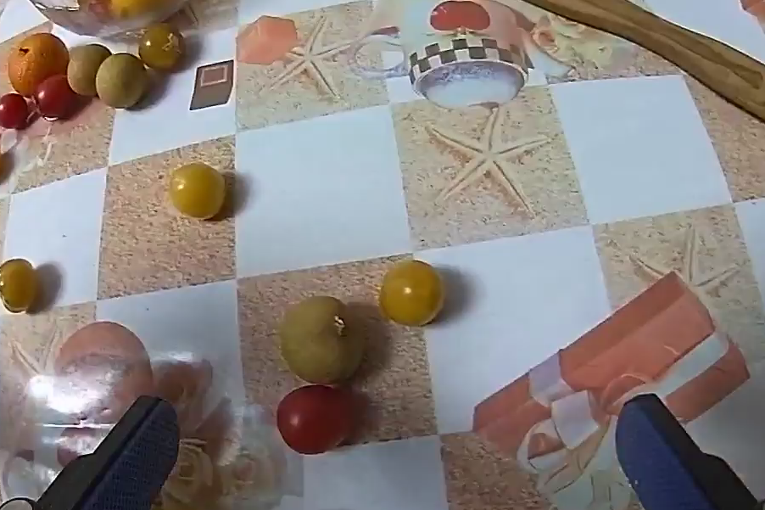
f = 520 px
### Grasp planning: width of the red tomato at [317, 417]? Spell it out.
One inch

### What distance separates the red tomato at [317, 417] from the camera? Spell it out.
Six inches

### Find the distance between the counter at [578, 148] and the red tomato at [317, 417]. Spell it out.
Five inches

